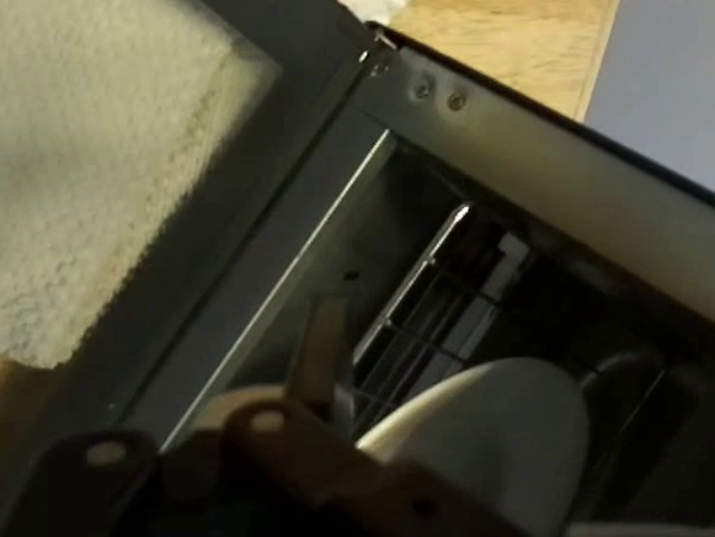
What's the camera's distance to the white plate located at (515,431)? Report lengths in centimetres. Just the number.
34.7

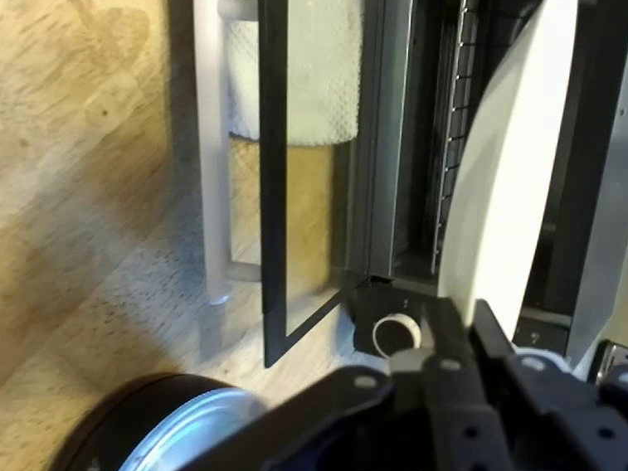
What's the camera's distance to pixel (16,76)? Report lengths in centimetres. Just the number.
29.3

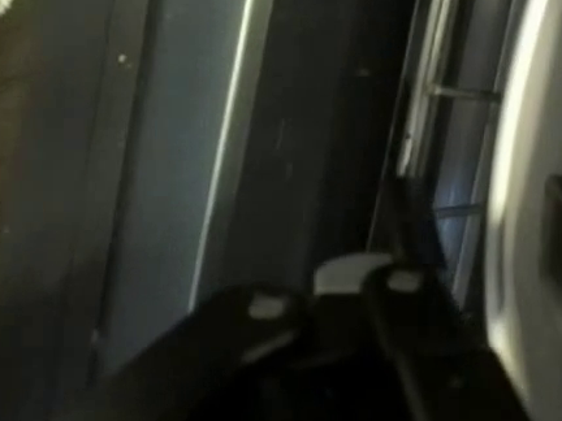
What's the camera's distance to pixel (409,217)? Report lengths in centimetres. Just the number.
15.0

